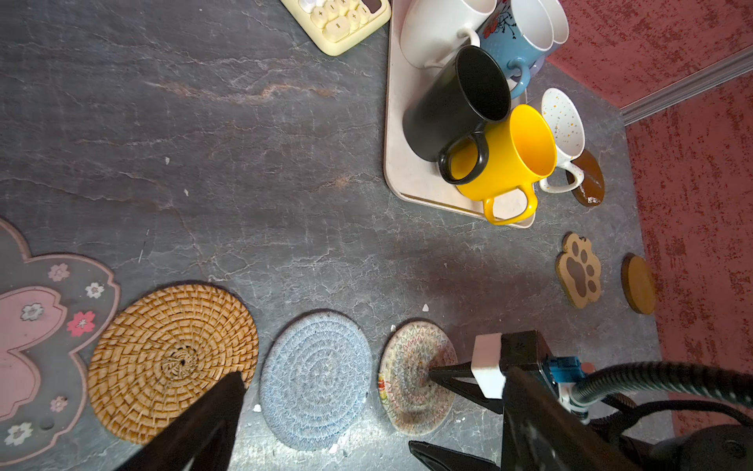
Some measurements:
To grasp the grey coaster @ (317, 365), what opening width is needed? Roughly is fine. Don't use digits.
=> Ten centimetres
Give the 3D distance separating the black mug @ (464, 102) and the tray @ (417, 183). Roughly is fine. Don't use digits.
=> Ten centimetres
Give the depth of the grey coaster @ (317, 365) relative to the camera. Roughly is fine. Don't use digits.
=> Twenty-five centimetres
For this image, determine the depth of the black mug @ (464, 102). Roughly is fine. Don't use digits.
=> Twenty-six centimetres
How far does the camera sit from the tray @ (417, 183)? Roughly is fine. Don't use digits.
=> Thirty-four centimetres
